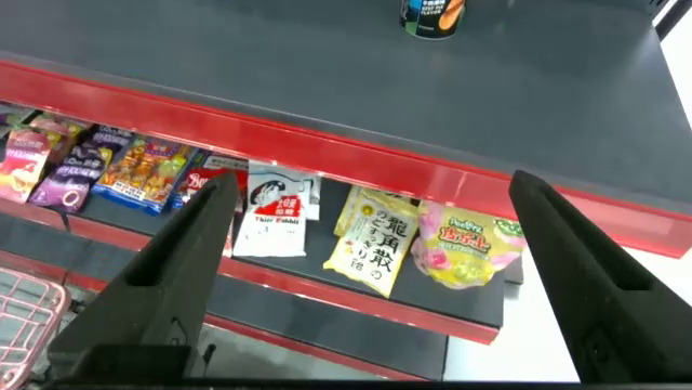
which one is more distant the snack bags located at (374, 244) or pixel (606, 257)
the snack bags located at (374, 244)
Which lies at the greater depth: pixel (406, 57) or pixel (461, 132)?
pixel (406, 57)
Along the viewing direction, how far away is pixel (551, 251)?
9.8cm
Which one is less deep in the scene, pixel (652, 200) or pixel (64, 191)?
pixel (652, 200)
